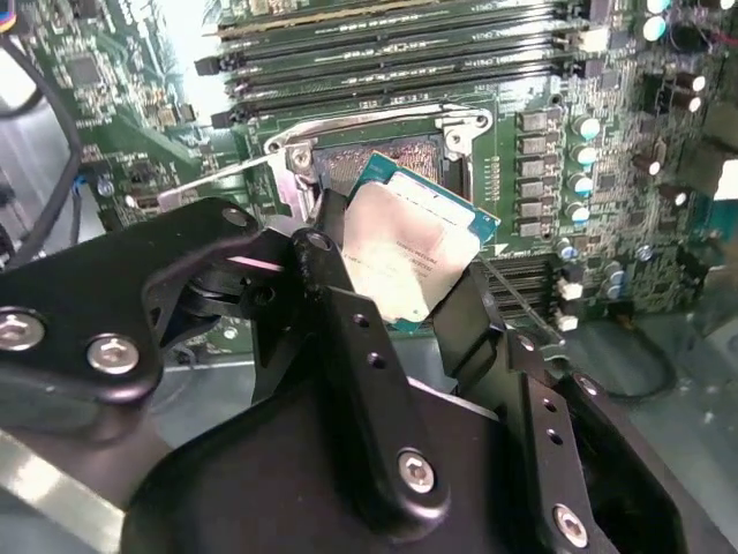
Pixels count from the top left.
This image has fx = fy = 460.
<question>How far back from the lens is the cpu near column 404, row 260? [centimetres] Number only.</question>
<answer>14.9</answer>
<question>Taking depth into account, what's the distance between the open dark socket near column 421, row 155 and the cpu near column 404, row 260? [centimetres] Number only.</question>
<answer>7.8</answer>
<question>In this picture, how far from the camera is point column 526, row 382? [centimetres] Number only.</question>
<answer>10.2</answer>
<question>What distance separates the open dark socket near column 421, row 155 from the camera? [centimetres] Number only.</question>
<answer>20.8</answer>
<question>Which one is less deep in the scene, point column 384, row 464 or point column 115, row 226?</question>
<answer>point column 384, row 464</answer>
<question>Distance of point column 462, row 278 from the lens? [centimetres] Number only.</question>
<answer>15.3</answer>
<question>Can you tell how far point column 486, row 100 is from the camera? [centimetres] Number only.</question>
<answer>19.8</answer>
